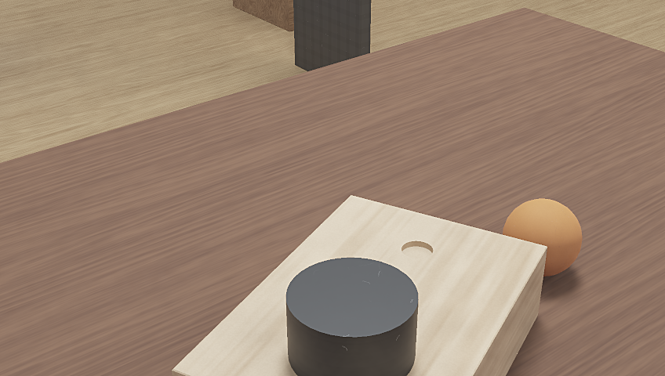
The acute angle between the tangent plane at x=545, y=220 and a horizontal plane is 33°.
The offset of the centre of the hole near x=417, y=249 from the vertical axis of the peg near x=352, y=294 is 8.4 cm.
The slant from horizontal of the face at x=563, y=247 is 75°.
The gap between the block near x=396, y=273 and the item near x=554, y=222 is 1.9 cm.
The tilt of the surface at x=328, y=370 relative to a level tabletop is 90°.
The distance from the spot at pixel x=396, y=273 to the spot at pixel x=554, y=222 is 13.5 cm.
